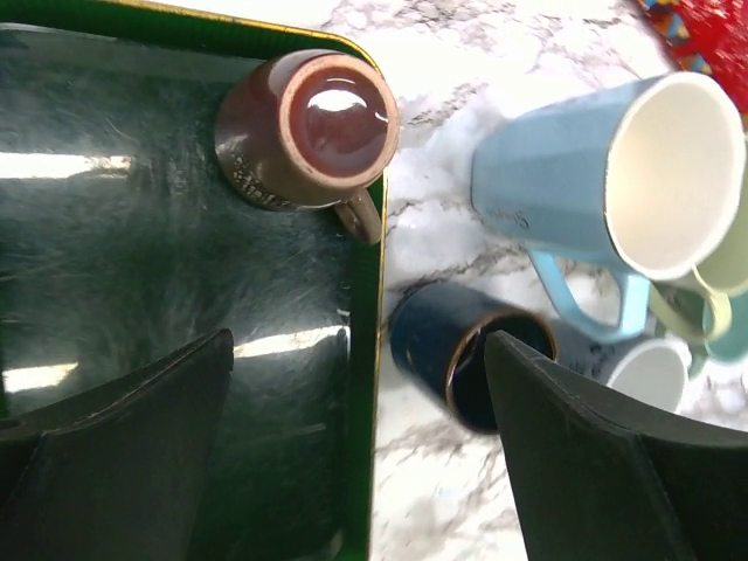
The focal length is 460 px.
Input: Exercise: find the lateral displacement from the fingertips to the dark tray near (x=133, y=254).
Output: 10.8 cm to the left
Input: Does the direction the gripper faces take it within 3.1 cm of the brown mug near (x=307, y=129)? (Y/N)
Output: N
